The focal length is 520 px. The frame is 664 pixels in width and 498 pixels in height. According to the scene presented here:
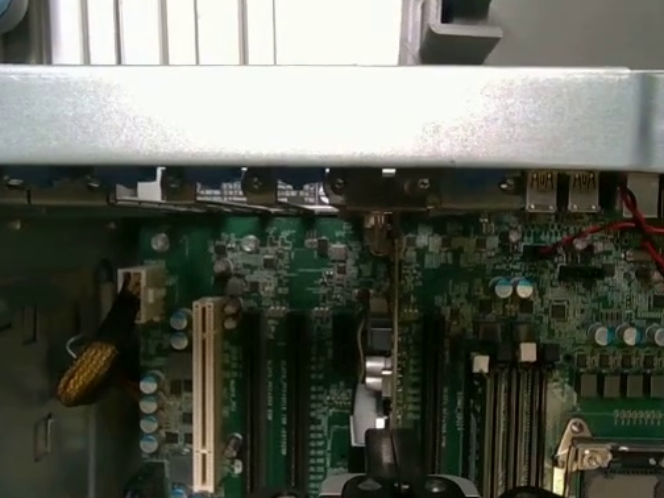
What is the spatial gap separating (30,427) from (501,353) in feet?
0.58

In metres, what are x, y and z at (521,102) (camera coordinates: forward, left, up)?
(0.083, -0.031, 0.024)

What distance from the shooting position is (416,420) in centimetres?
23.6

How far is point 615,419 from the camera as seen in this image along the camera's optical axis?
0.23 m

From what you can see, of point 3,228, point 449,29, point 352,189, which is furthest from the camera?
point 449,29

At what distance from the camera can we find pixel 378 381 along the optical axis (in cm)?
17.8

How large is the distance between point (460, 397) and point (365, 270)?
73 millimetres

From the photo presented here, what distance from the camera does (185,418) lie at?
0.24 m

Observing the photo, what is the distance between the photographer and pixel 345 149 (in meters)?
0.09

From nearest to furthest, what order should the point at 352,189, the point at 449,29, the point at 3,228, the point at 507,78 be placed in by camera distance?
the point at 507,78 < the point at 352,189 < the point at 3,228 < the point at 449,29

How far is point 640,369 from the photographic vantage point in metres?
0.23

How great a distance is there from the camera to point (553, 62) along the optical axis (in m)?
0.24

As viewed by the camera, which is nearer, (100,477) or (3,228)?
(3,228)

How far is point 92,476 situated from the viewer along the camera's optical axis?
0.22 m

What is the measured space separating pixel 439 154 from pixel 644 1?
0.728 ft

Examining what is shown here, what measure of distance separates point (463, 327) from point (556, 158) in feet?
0.53

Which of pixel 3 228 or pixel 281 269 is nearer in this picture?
pixel 3 228

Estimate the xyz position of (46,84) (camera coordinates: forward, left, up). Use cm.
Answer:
(8.7, 4.7, 2.7)

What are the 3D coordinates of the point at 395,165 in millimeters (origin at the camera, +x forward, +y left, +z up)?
(87, -11, 14)

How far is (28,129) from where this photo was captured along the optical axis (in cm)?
8.8

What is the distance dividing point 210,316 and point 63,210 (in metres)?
0.10

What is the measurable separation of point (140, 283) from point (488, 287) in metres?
0.15
